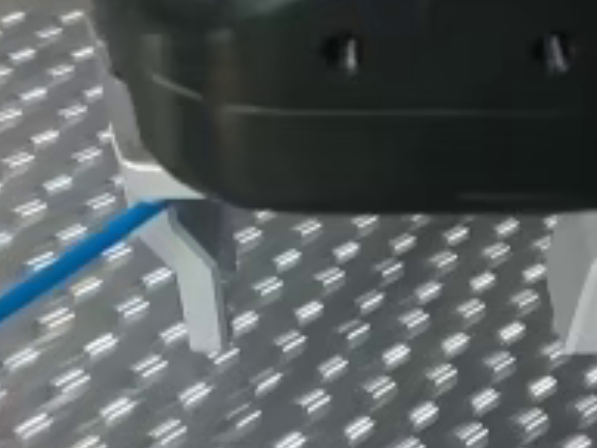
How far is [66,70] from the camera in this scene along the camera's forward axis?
32.2cm

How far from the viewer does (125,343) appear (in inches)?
9.87

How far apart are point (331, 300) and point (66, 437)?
86 millimetres

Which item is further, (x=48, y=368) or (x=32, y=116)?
(x=32, y=116)

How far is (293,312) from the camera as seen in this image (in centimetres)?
27.0

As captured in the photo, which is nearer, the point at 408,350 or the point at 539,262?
the point at 408,350

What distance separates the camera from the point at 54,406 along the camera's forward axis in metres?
0.234

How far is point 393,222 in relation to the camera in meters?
0.304

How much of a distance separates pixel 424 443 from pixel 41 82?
0.558 feet

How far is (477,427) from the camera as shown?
0.838 ft

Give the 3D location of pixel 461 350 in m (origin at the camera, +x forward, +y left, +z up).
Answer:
(0.274, -0.048, -0.037)

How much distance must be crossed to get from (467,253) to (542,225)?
3.4cm

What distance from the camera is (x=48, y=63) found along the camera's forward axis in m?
0.321

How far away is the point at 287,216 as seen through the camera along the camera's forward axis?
0.296 meters

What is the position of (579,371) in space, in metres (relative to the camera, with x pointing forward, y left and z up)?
(0.277, -0.084, -0.044)

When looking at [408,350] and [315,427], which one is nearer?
[315,427]

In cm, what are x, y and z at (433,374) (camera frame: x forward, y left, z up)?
(26.5, -3.8, -4.3)

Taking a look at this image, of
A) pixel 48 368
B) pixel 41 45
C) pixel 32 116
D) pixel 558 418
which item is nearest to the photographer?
pixel 48 368

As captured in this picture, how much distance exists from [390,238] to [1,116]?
12.7 centimetres

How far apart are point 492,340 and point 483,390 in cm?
1.9

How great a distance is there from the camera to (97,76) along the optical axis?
323mm

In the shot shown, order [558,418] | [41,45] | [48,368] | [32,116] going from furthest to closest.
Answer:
1. [41,45]
2. [32,116]
3. [558,418]
4. [48,368]

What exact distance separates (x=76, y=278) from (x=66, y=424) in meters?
0.046
